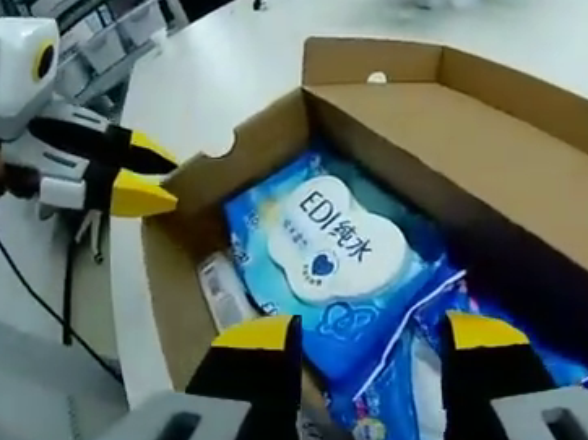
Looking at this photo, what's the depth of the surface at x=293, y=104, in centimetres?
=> 24.9 cm
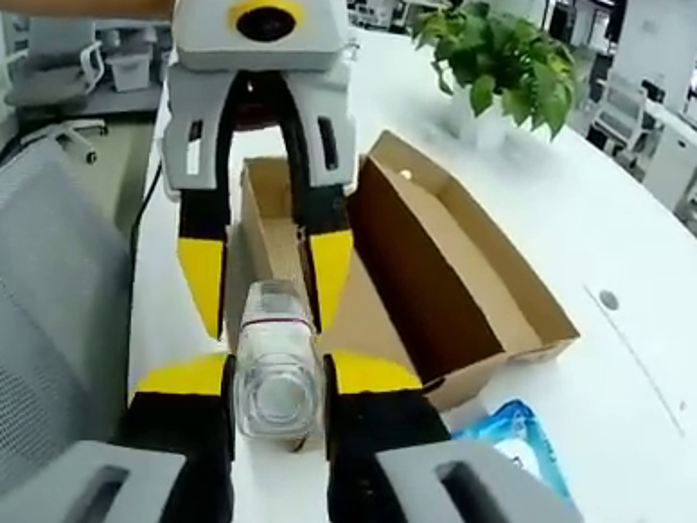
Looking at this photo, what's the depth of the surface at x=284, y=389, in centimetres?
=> 10.8 cm
